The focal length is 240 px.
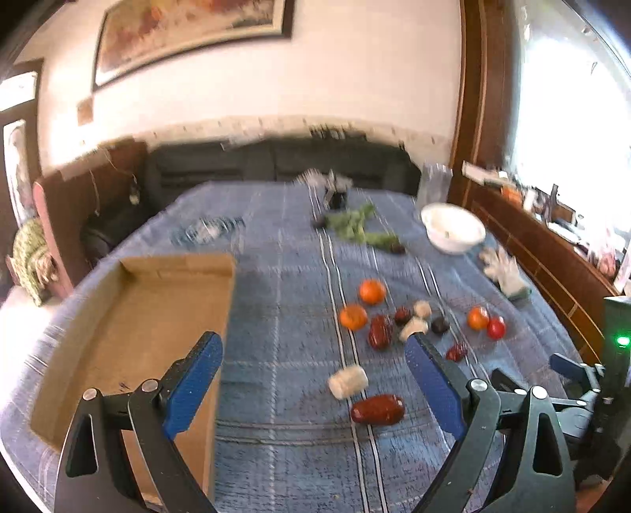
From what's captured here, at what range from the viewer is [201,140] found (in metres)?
1.373

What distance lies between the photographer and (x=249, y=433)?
16.7 centimetres

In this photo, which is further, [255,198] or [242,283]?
[255,198]

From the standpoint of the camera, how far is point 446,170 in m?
0.510

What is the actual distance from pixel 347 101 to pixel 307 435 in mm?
1686

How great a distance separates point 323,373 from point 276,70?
1.725 metres

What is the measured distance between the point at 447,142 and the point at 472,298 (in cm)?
158.4

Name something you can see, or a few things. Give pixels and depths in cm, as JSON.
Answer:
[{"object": "open cardboard box", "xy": [130, 316], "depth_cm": 24.8}, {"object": "pale block", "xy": [348, 381], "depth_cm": 19.8}, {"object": "big dark red date", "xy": [378, 409], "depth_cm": 17.2}]

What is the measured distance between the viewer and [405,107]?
1.298 metres

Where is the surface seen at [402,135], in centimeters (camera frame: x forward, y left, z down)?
(140.2, -60.2, -88.4)

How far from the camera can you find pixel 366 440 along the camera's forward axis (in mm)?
167

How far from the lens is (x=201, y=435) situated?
0.153 meters

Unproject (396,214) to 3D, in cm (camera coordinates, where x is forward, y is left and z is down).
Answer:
(59.4, -21.3, -13.2)

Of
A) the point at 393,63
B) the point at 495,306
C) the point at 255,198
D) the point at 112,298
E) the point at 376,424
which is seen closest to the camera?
the point at 376,424

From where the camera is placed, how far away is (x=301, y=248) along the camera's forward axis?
417mm

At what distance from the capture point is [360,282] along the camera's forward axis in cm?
35.2

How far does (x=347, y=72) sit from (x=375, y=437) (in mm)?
1759

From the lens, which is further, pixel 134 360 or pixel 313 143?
pixel 313 143
